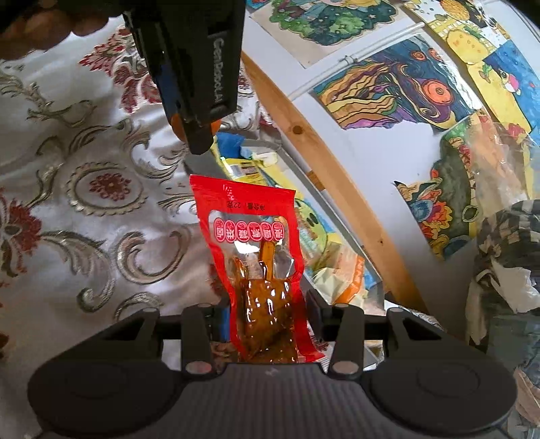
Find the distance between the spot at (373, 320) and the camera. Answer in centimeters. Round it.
The depth of the spot at (373, 320) is 9 centimeters.
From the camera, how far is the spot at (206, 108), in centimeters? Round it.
Relative to the camera, the spot at (206, 108) sits at a depth of 10 centimeters.
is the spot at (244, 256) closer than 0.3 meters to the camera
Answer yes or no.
yes
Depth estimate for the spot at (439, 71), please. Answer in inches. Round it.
The spot at (439, 71) appears at a camera distance of 17 inches.
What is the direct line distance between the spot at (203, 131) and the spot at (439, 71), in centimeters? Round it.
The distance from the spot at (203, 131) to the spot at (439, 71) is 66 centimeters.
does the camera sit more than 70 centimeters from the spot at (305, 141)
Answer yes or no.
no
